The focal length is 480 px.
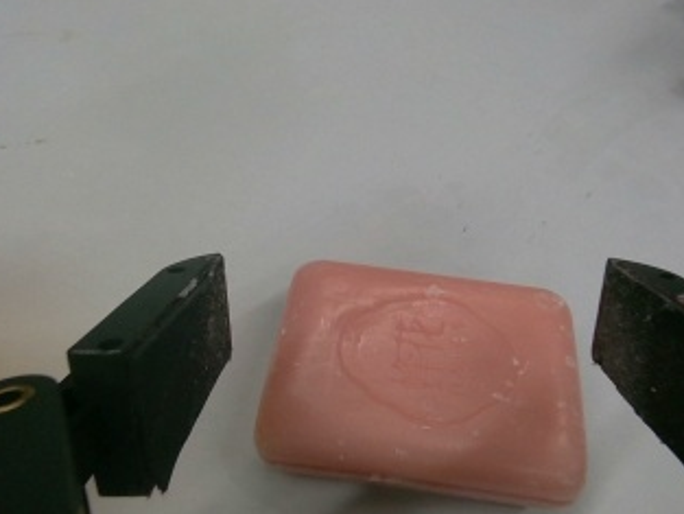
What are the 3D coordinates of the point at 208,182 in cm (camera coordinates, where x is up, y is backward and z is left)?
(2.8, -17.9, 4.9)

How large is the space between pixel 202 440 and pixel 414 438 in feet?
0.198

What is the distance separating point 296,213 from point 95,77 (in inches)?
4.57

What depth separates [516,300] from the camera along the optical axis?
0.122 metres

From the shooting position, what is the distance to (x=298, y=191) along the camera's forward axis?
178 millimetres

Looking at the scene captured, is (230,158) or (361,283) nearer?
(361,283)

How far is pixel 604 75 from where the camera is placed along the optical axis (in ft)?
0.716

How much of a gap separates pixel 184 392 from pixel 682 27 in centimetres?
30.0

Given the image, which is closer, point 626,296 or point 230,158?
point 626,296

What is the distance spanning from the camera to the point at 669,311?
0.236 ft

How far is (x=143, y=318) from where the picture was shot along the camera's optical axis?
0.072 meters

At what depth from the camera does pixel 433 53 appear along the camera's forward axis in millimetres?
224

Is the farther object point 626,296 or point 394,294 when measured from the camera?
point 394,294

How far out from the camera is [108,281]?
0.157 m

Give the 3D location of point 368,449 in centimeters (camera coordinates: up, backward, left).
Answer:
(-4.3, -10.6, -0.6)

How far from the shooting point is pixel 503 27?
0.778ft

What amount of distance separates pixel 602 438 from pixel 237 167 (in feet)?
0.498
